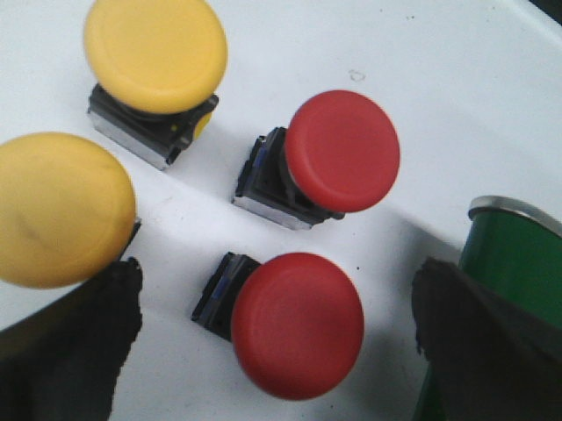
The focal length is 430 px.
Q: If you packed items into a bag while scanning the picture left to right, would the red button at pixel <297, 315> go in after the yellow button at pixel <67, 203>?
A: yes
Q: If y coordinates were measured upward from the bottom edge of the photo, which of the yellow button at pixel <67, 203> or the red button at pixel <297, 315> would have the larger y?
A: the yellow button
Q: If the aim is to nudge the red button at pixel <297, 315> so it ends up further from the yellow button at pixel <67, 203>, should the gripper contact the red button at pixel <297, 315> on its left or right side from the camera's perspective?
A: left
